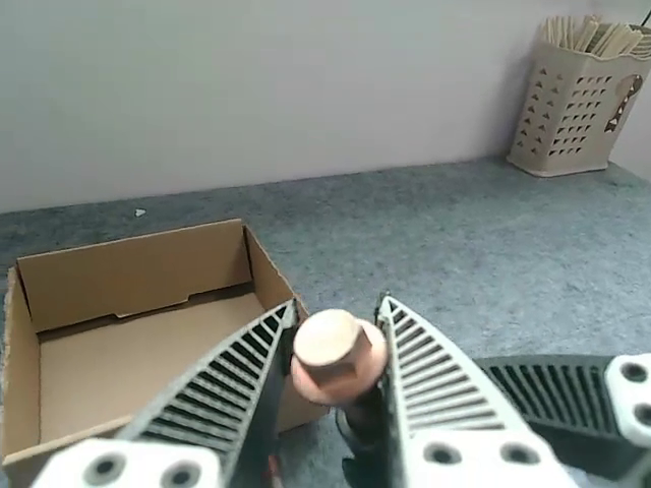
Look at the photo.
Which is the far one, the spot at pixel (382, 115) or the copper-coloured bolt located at (332, 351)?
=> spot at pixel (382, 115)
Find how much deeper the spot at pixel (35, 67) is than the spot at pixel (358, 438) in this image. Give it in cm.
=> 26.3
So is the spot at pixel (361, 197) further from the camera than 94 centimeters, would you say? Answer yes or no.
=> no
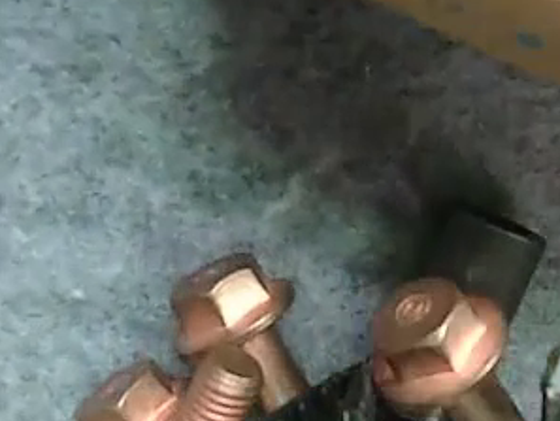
Which is the far one, the hex-flange bolt located at (438, 340) or the spot at pixel (212, 101)?
=> spot at pixel (212, 101)
So is the spot at pixel (330, 259) further from the camera than 25 centimeters, would you say? Answer yes or no.
=> no
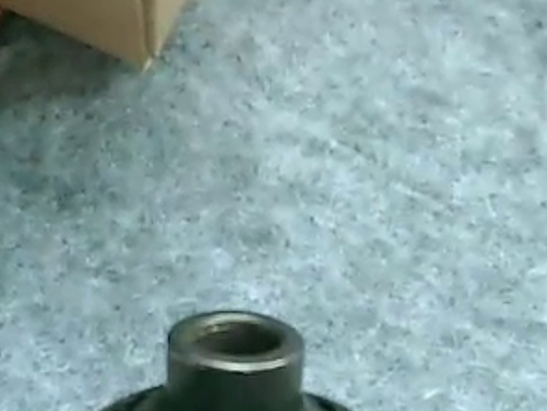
Which is the far one, the spot at pixel (361, 384) or the sleeve located at (235, 367)?
=> spot at pixel (361, 384)
So is the spot at pixel (257, 404) further from the camera than 4 centimeters, would you say? Answer yes or no.
=> yes
